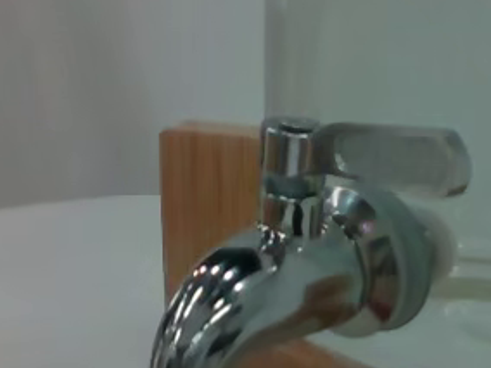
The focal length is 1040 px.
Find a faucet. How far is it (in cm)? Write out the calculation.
Pixel: (339, 260)
Edges: (240, 233), (409, 320)
Span in pixels = √((409 − 240)² + (320 − 233)²) = 190 px
True span ≈ 4.2 cm
Depth = focal length × true span / span in pixels = 1040 × 4.2 / 190 = 23.0 cm
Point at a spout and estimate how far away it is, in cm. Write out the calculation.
Pixel: (270, 287)
Edges: (151, 363), (350, 241)
Span in pixels = √((350 − 151)² + (363 − 241)²) = 233 px
True span ≈ 4.7 cm
Depth = focal length × true span / span in pixels = 1040 × 4.7 / 233 = 21.0 cm
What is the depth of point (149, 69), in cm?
73.6
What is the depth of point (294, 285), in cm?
21.0
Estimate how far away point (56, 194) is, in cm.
85.3
